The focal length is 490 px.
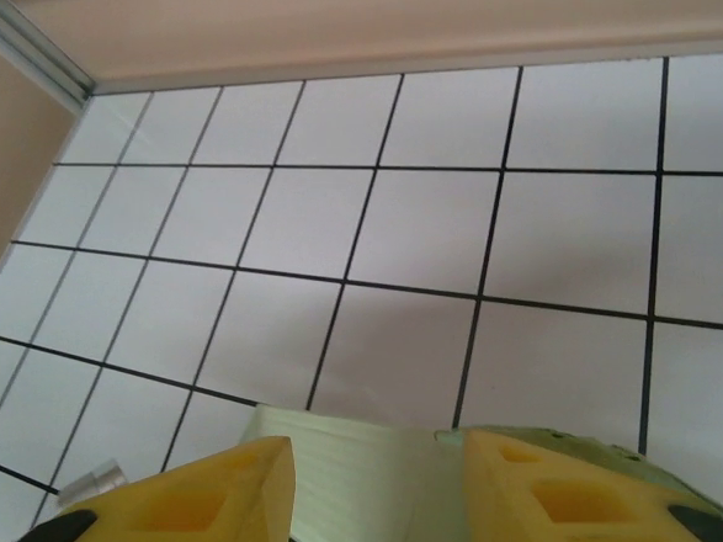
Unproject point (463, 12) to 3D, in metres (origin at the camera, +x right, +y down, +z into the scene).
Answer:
(0.084, -0.211, 0.398)

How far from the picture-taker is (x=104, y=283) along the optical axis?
44.9 cm

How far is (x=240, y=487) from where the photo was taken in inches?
2.77

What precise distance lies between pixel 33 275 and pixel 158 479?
51.6 cm

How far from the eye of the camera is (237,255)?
407mm

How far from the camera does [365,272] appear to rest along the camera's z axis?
1.175 ft

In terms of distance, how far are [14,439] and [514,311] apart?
0.422 meters

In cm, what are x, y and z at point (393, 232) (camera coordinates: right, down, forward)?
(2.4, -2.9, 36.4)

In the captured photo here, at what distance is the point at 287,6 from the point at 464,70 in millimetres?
173

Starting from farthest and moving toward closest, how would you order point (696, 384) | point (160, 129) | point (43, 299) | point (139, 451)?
point (160, 129), point (43, 299), point (139, 451), point (696, 384)

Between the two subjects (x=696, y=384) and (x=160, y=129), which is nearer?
(x=696, y=384)

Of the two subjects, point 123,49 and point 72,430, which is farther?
point 123,49

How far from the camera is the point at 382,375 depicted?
1.054ft

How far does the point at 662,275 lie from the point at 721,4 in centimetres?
20.3

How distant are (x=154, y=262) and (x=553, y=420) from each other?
1.149 ft

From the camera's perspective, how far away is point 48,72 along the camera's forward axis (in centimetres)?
59.6

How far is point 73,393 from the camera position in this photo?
0.407 meters

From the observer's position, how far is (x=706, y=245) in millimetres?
285

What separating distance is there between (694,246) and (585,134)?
107 mm

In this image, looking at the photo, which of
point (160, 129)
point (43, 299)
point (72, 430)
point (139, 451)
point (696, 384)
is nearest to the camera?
point (696, 384)

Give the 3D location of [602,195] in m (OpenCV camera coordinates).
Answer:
(0.160, -0.050, 0.320)

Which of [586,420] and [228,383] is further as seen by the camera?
[228,383]

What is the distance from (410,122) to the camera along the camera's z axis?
0.402m
